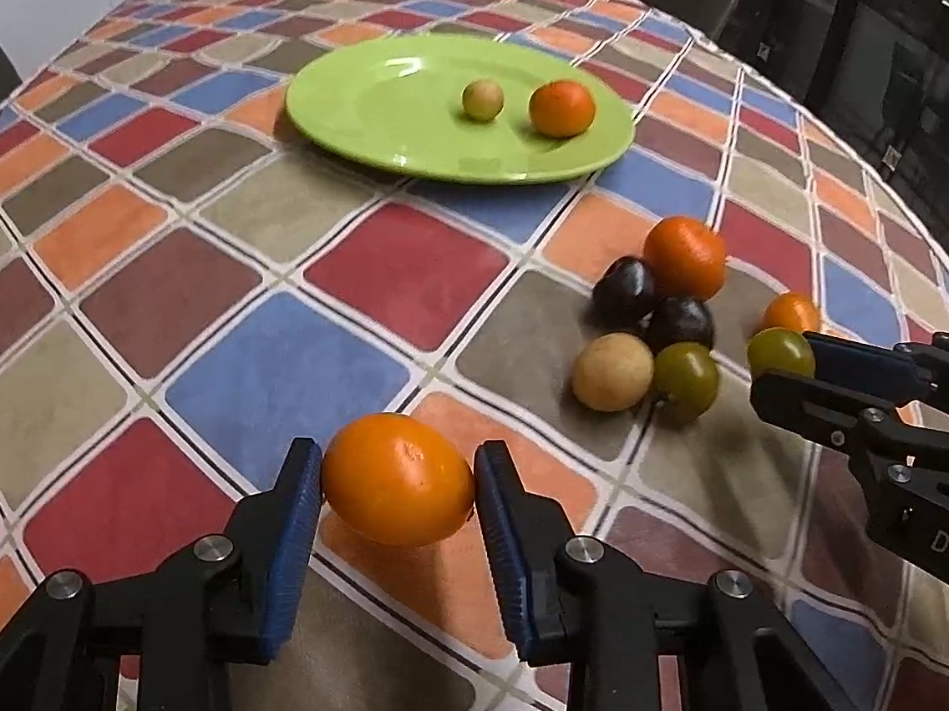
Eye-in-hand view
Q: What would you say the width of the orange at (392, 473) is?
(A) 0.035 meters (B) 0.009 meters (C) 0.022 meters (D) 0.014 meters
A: (A)
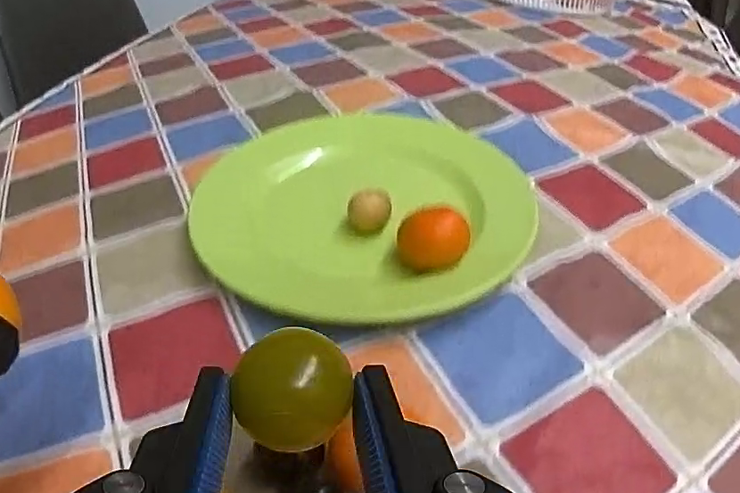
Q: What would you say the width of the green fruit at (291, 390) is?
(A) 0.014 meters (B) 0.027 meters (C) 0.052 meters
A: (B)
